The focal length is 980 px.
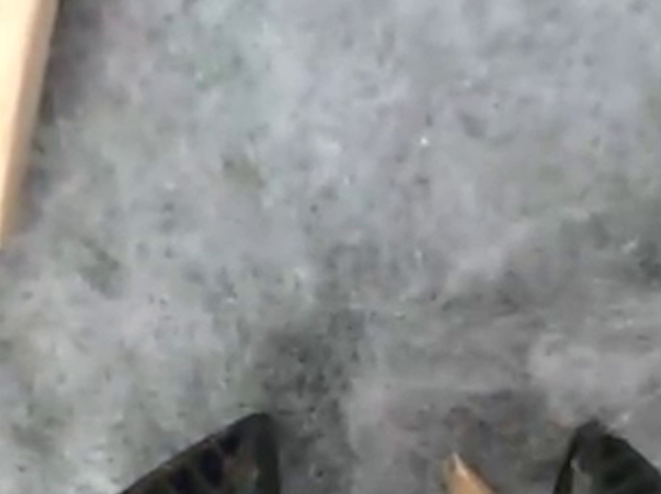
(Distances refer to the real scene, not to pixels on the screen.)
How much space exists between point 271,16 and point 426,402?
0.163ft

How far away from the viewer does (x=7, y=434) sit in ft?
0.386

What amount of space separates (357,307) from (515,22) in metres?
0.037

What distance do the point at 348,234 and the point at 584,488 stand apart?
0.040 m

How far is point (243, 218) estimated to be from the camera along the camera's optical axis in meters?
0.114

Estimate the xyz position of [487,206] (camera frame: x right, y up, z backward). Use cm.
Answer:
(1.9, 0.5, -11.6)

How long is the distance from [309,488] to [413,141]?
0.148 feet

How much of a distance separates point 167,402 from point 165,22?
0.146 feet

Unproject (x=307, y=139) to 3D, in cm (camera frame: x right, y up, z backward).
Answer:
(-0.3, 1.2, -11.3)

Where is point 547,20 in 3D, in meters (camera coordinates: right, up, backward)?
(0.025, 0.026, -0.113)

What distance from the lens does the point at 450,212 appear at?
0.116 m

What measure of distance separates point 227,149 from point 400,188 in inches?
0.81

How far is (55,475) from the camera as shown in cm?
11.9

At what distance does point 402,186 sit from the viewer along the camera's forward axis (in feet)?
0.377

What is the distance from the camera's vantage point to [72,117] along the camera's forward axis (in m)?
0.110

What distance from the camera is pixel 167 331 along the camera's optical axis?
116mm

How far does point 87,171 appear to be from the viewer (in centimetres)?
11.2

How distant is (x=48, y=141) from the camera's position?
11.1 cm
